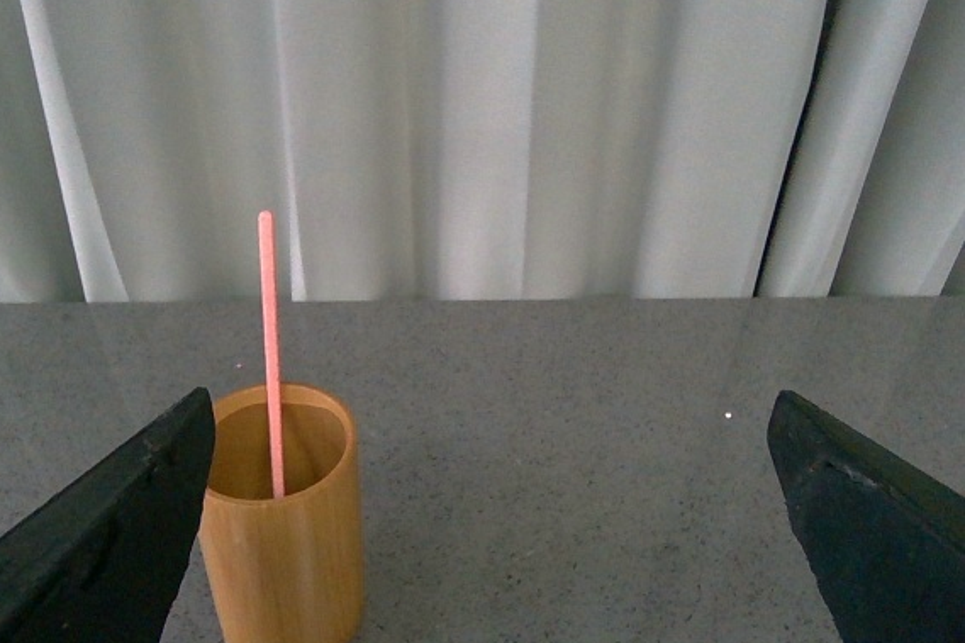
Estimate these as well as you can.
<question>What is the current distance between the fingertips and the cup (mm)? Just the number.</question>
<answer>237</answer>
